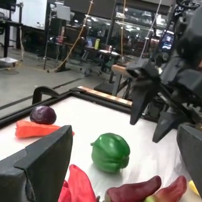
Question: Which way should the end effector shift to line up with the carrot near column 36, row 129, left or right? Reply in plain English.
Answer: Relative to my fingers, the carrot near column 36, row 129 is on my left.

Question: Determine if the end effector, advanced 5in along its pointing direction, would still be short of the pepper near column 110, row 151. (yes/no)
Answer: yes

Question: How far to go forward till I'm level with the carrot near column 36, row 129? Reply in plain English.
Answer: Along where the gripper points, the separation between its tips and the carrot near column 36, row 129 is 301mm.

